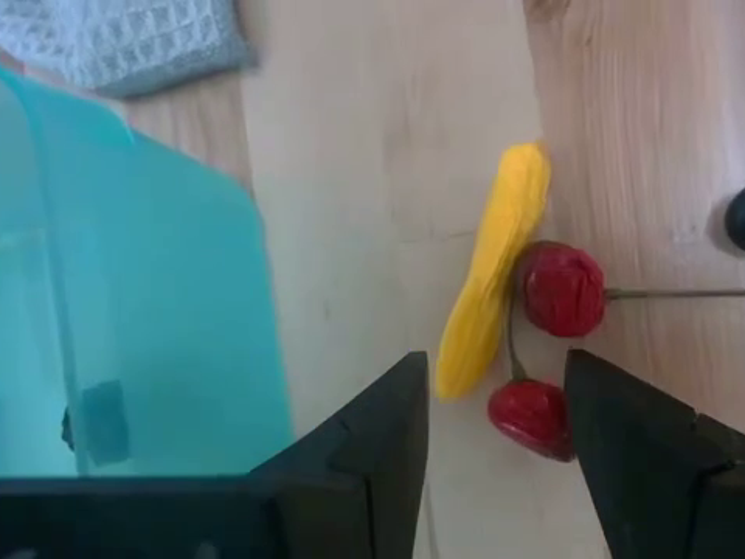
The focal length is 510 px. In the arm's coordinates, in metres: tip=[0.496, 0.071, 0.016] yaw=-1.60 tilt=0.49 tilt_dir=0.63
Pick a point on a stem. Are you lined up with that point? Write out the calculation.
Stem: at (615, 294)
Spot straight below the gripper: (516, 356)
Gap right in the picture ≈ 0.024 m
Gap up in the picture ≈ 0.017 m
Picture right, in the arm's axes = (cos(yaw), sin(yaw)) = (cos(-1.60), sin(-1.60)) = (-0.029, -1.000)
Picture up, in the arm's axes = (-sin(yaw), cos(yaw)) = (1.000, -0.029)
Move = gap right × picture right + gap up × picture up = 0.024 × (-0.029, -1.000) + 0.017 × (1.000, -0.029) = (0.016, -0.024) m
Target = tip + move = (0.496, 0.071) + (0.016, -0.024) = (0.512, 0.047) m
Length of the move = √(0.016² + (-0.024)²) = 0.029 m
Lined up (within 0.02 m)? 0.029 ≥ 0.02, so no
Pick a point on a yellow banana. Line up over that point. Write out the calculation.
Yellow banana: at (516, 204)
Spot straight below the gripper: (516, 356)
Gap right in the picture ≈ 0.001 m
Gap up in the picture ≈ 0.038 m
Picture right, in the arm's axes = (cos(yaw), sin(yaw)) = (cos(-1.60), sin(-1.60)) = (-0.029, -1.000)
Picture up, in the arm's axes = (-sin(yaw), cos(yaw)) = (1.000, -0.029)
Move = gap right × picture right + gap up × picture up = 0.001 × (-0.029, -1.000) + 0.038 × (1.000, -0.029) = (0.038, -0.002) m
Target = tip + move = (0.496, 0.071) + (0.038, -0.002) = (0.534, 0.069) m
Length of the move = √(0.038² + (-0.002)²) = 0.038 m
Lined up before the move (within 0.02 m)? 0.038 ≥ 0.02, so no
